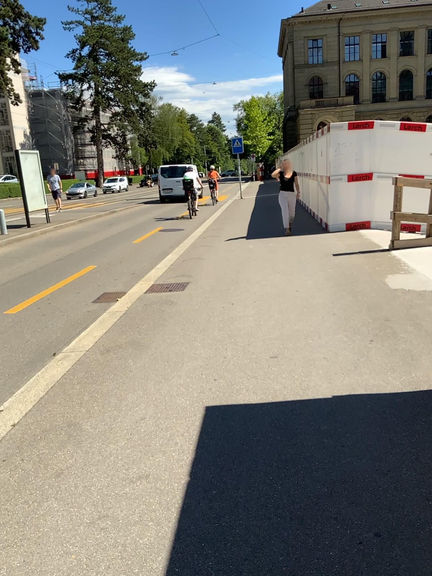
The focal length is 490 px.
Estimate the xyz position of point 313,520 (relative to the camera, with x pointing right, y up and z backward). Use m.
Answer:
(0.40, -0.96, -2.02)

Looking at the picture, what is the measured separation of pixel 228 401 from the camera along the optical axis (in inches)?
122

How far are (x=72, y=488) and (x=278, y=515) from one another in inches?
39.4

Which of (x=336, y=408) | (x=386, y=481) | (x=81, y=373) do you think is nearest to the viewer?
(x=386, y=481)

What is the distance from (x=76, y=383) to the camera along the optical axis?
11.6ft

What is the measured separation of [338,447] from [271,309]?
247 centimetres

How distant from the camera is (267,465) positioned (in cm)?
241

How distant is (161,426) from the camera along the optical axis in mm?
2856

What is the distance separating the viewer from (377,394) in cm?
301

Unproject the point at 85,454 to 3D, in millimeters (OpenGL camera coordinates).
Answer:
(-700, -896, -2643)

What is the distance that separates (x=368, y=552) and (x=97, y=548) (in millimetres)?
1055

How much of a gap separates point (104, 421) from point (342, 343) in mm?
1940

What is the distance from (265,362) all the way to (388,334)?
1.08m

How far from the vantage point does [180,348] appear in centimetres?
407

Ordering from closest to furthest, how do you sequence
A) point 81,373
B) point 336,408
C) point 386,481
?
point 386,481 < point 336,408 < point 81,373

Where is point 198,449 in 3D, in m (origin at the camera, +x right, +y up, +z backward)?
(-0.09, -0.85, -2.59)

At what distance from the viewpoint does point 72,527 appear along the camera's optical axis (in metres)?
2.10

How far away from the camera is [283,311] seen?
4.81 m

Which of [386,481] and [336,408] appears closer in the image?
[386,481]

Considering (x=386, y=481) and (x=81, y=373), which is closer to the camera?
(x=386, y=481)

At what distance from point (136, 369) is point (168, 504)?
1.64 m

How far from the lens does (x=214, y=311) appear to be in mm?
4957
